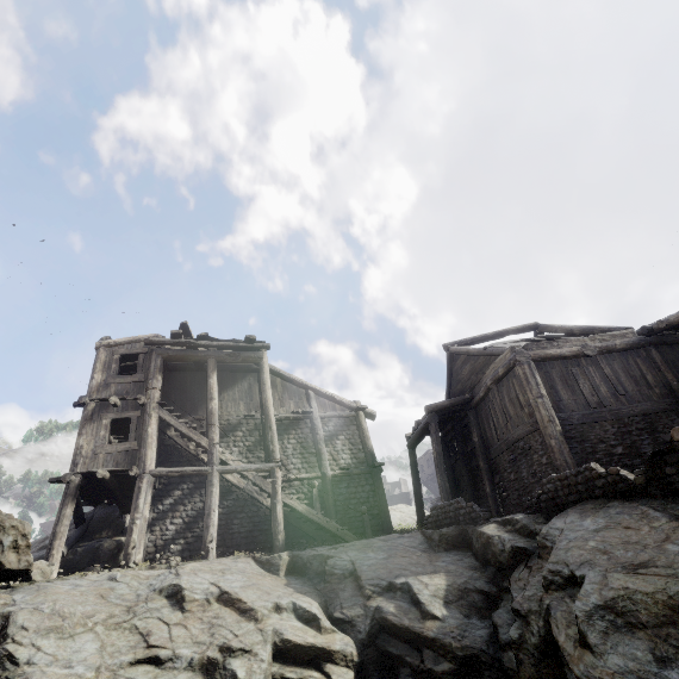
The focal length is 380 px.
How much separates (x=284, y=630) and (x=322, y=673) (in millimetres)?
1199

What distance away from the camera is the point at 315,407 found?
61.8 ft

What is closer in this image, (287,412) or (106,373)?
(106,373)

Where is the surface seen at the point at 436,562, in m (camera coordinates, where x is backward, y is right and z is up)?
(-10.65, 2.70, -6.35)

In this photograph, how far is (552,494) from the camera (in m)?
9.66

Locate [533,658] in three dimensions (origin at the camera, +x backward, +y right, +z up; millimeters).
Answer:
(-6723, 3416, -5694)

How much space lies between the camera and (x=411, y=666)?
839cm

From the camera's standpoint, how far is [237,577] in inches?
381

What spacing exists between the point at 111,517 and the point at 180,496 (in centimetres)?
253

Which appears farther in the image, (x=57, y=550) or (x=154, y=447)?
(x=154, y=447)

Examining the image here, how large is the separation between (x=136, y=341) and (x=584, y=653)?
16.6m

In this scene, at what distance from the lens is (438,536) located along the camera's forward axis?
37.6 ft

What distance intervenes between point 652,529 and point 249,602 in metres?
8.20

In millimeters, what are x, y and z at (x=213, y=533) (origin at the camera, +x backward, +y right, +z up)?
(-12662, -4347, -6703)

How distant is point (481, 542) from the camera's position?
1047 cm

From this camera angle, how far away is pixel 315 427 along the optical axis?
1824 cm

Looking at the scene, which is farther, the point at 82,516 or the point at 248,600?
the point at 82,516

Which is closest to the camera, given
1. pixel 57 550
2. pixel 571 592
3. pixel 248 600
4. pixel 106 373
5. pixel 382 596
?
pixel 571 592

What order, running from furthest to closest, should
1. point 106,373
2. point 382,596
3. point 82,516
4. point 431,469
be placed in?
1. point 431,469
2. point 106,373
3. point 82,516
4. point 382,596

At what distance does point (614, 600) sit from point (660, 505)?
2.35m

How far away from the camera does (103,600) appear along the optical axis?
777cm

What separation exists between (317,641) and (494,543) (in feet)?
16.5

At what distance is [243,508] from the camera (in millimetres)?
15379
